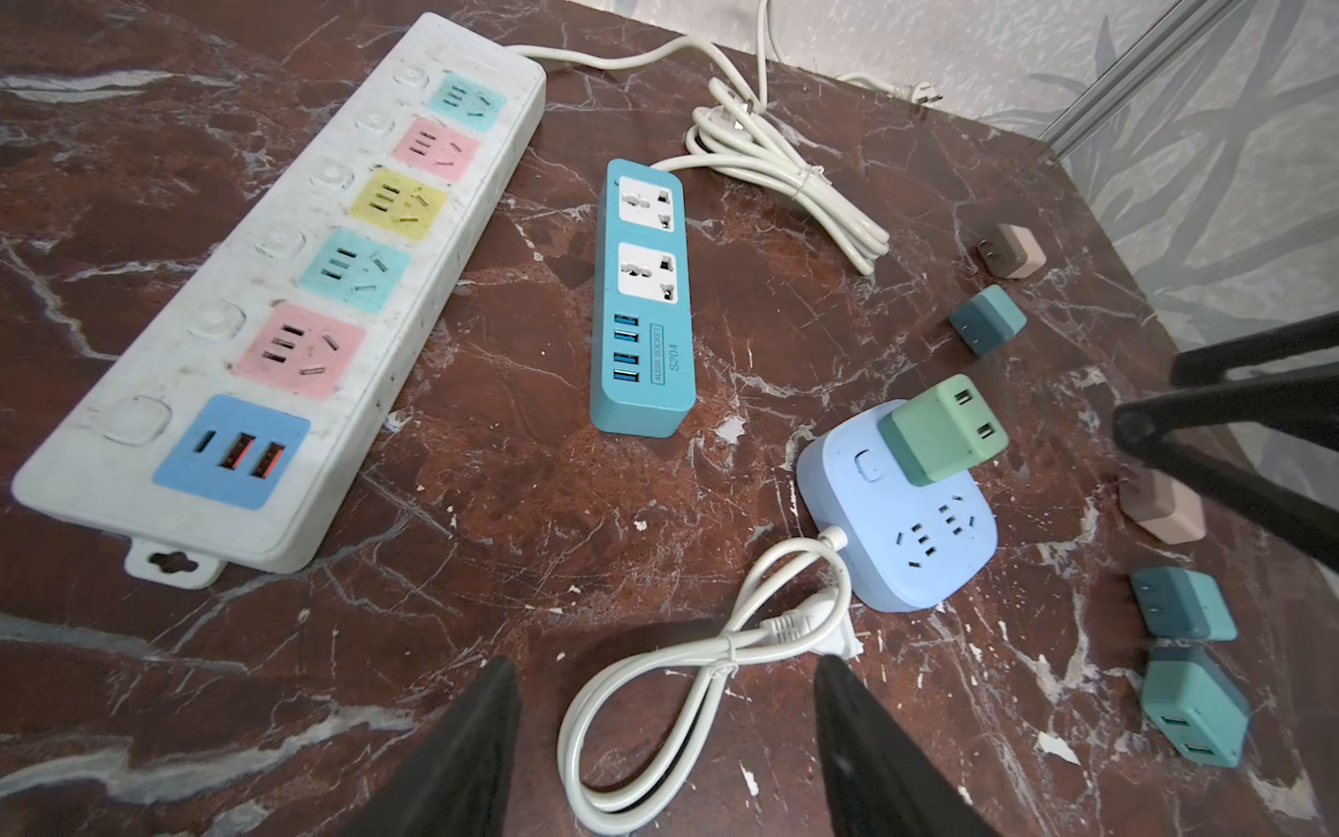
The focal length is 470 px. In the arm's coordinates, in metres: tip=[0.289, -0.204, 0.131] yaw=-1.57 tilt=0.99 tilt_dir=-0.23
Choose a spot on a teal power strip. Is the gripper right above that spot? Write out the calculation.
Teal power strip: pixel (641, 303)
Spot straight below the gripper: (564, 687)
Error right in the image ≈ 0.019 m
Error up in the image ≈ 0.169 m
Image right, in the arm's axes = (cos(yaw), sin(yaw)) = (cos(-1.57), sin(-1.57)) = (0.001, -1.000)
Image up, in the arm's axes = (-sin(yaw), cos(yaw)) = (1.000, 0.001)
Move = error right * image right + error up * image up = 0.019 * (0.001, -1.000) + 0.169 * (1.000, 0.001) = (0.169, -0.019) m
Target = tip + move = (0.289, -0.204) + (0.169, -0.019) = (0.458, -0.223) m
Length of the move = sqrt(0.169^2 + (-0.019)^2) = 0.170 m
Lined up (within 0.02 m)? 0.170 >= 0.02, so no
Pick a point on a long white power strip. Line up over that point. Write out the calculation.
Long white power strip: pixel (275, 303)
Spot straight below the gripper: (564, 687)
Error right in the image ≈ -0.135 m
Error up in the image ≈ 0.130 m
Image right, in the arm's axes = (cos(yaw), sin(yaw)) = (cos(-1.57), sin(-1.57)) = (0.001, -1.000)
Image up, in the arm's axes = (-sin(yaw), cos(yaw)) = (1.000, 0.001)
Move = error right * image right + error up * image up = -0.135 * (0.001, -1.000) + 0.130 * (1.000, 0.001) = (0.130, 0.135) m
Target = tip + move = (0.289, -0.204) + (0.130, 0.135) = (0.419, -0.069) m
Length of the move = sqrt(0.130^2 + 0.135^2) = 0.187 m
Lined up before moving (within 0.02 m)? 0.187 >= 0.02, so no
